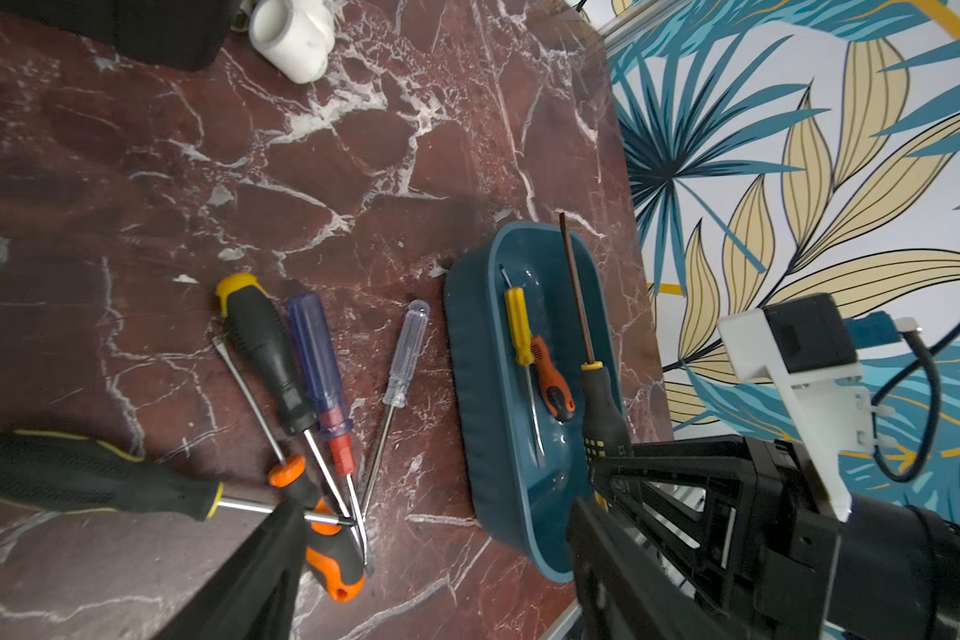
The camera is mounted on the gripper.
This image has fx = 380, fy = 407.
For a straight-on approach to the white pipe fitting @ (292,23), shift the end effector 8 cm left and 12 cm up.
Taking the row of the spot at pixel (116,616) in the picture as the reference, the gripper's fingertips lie above it.
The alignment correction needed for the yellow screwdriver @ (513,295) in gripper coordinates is 7 cm right and 7 cm down.
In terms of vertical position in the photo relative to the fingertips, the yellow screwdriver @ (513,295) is further up.
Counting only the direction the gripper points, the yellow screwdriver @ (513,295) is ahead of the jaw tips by 25 cm.
